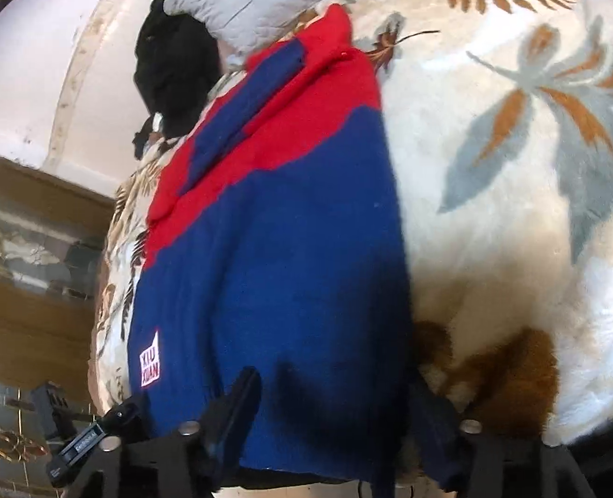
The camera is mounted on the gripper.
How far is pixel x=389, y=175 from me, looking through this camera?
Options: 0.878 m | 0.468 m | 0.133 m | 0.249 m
0.133 m
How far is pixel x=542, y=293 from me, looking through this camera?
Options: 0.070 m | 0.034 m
0.070 m
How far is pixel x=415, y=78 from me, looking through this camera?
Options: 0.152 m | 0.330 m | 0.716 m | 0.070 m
0.152 m
